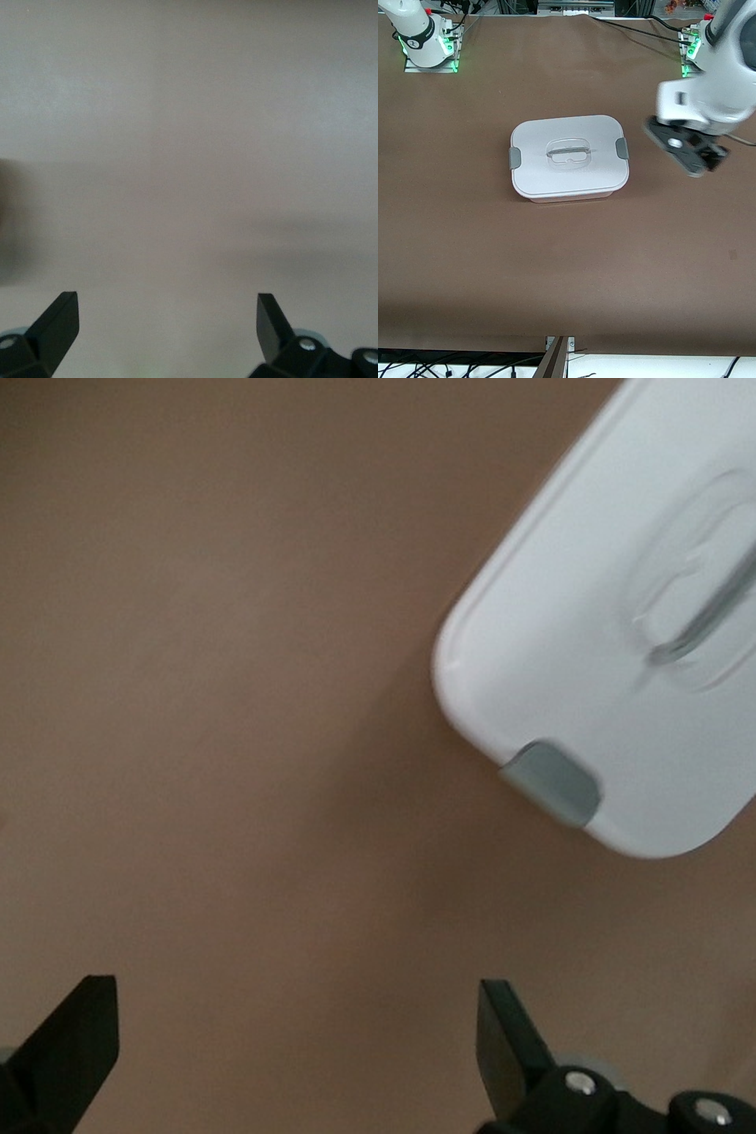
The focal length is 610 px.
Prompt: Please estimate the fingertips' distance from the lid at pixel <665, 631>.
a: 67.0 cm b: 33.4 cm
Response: b: 33.4 cm

